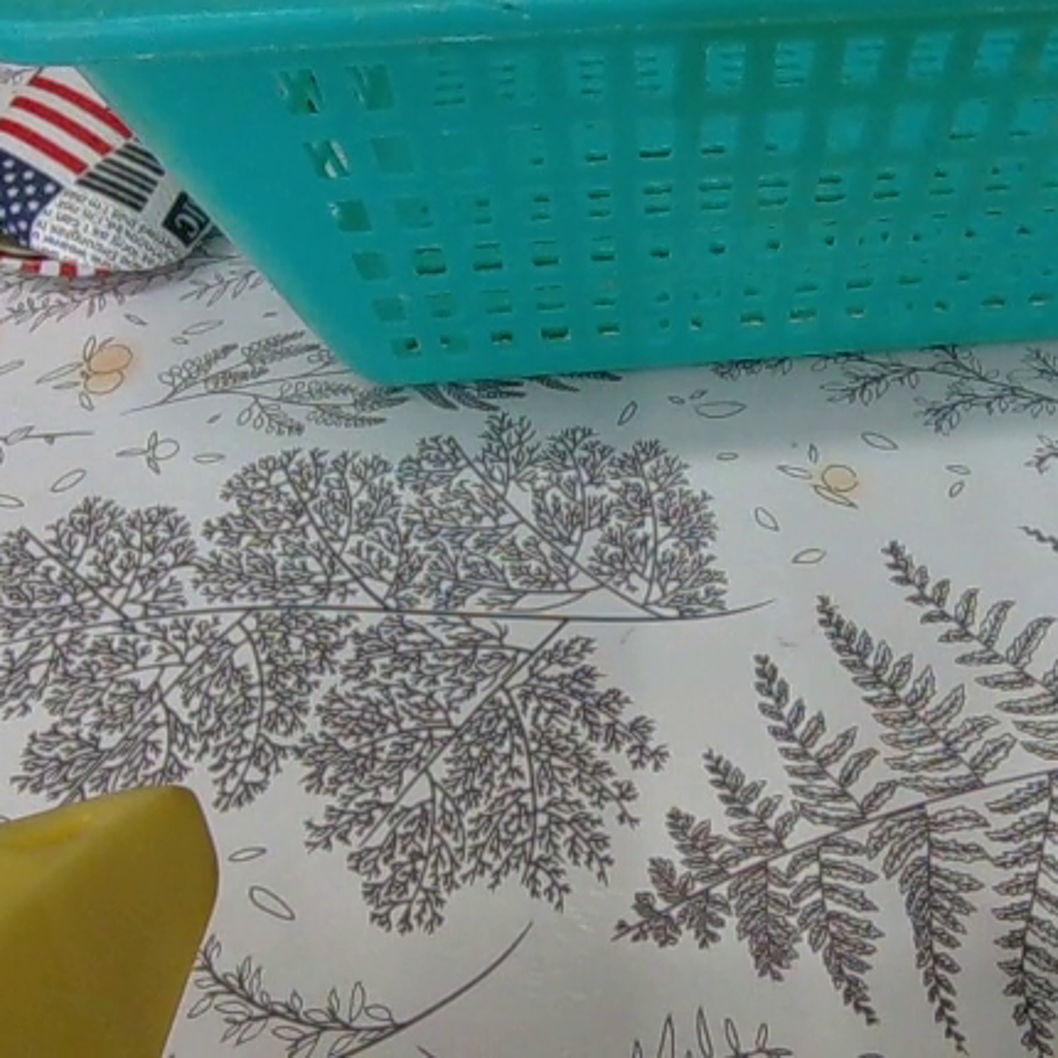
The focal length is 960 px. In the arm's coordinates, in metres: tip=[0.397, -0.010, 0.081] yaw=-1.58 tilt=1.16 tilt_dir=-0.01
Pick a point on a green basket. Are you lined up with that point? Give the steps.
Green basket: at (867, 222)
Where the gripper would land, going straight down: (689, 999)
Gap right in the picture ≈ 0.036 m
Gap up in the picture ≈ 0.117 m
Picture right, in the arm's axes = (cos(yaw), sin(yaw)) = (cos(-1.58), sin(-1.58)) = (-0.009, -1.000)
Picture up, in the arm's axes = (-sin(yaw), cos(yaw)) = (1.000, -0.009)
Move = gap right × picture right + gap up × picture up = 0.036 × (-0.009, -1.000) + 0.117 × (1.000, -0.009) = (0.117, -0.037) m
New position = tip + move = (0.397, -0.010) + (0.117, -0.037) = (0.514, -0.047) m
Length of the move = √(0.117² + (-0.037)²) = 0.123 m
Lined up (within 0.02 m)? 0.123 ≥ 0.02, so no
